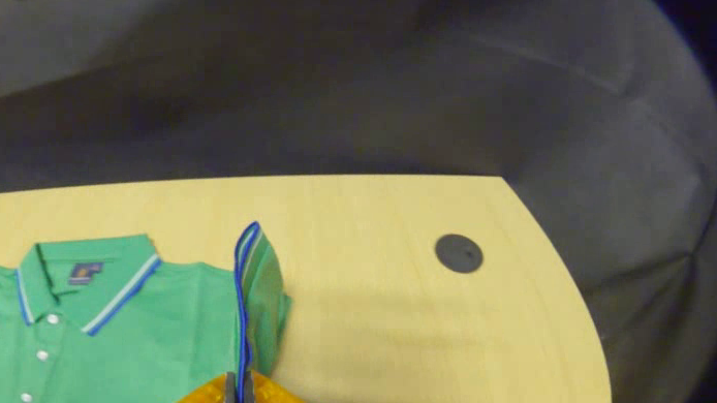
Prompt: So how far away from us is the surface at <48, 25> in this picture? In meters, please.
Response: 0.212

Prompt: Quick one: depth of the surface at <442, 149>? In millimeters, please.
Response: 432

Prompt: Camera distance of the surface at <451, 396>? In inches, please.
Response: 7.8

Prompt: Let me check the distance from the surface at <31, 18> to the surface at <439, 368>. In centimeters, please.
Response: 60.3

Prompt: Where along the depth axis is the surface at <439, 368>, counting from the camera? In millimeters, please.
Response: 217

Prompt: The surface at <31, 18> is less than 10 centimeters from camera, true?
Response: No

